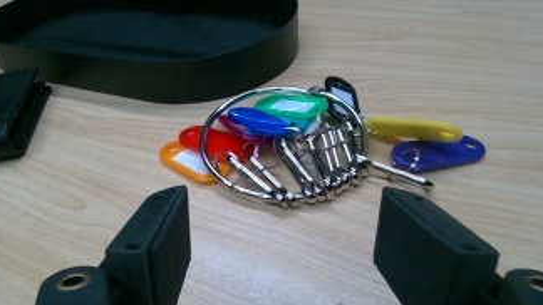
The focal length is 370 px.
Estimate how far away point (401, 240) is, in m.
0.091
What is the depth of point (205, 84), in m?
0.236
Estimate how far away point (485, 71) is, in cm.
23.7
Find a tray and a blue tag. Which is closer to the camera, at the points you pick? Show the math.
Tray: at (165, 52), depth ≈ 30.2 cm
Blue tag: at (418, 155), depth ≈ 16.8 cm
Comparison: 16.8 < 30.2
Closer to the camera: blue tag
